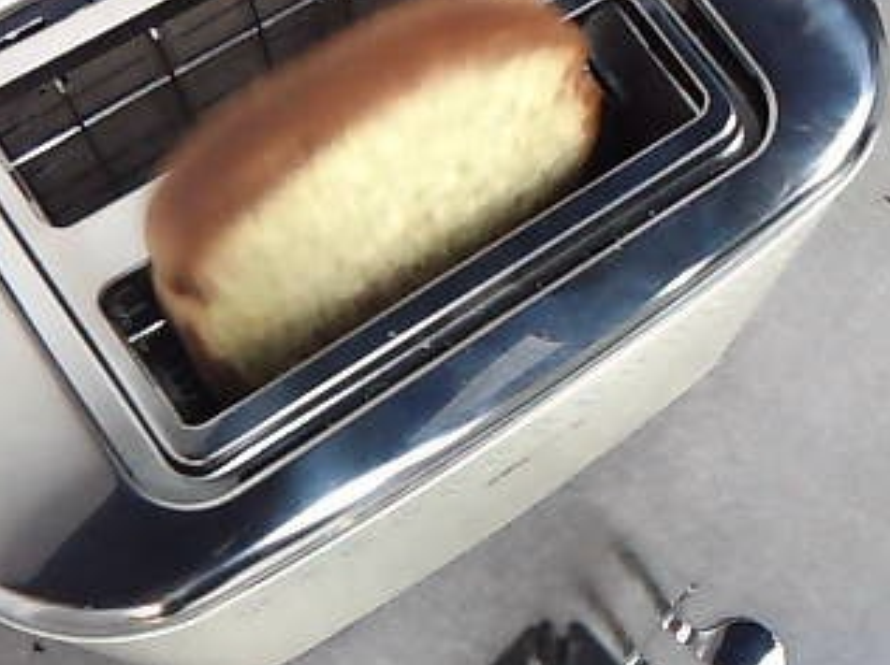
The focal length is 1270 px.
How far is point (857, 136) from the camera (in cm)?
30.0
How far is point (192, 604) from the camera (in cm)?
25.9
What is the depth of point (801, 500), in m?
0.462
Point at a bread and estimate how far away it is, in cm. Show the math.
Pixel: (411, 138)
Opposite edges: (159, 293), (579, 33)
Apparent size = sqrt((579 - 159)**2 + (293 - 33)**2) = 494 px
True size ~ 10.5 cm
Distance from the camera = focal length * true size / apparent size = 1270 * 10.5 / 494 = 27.0 cm
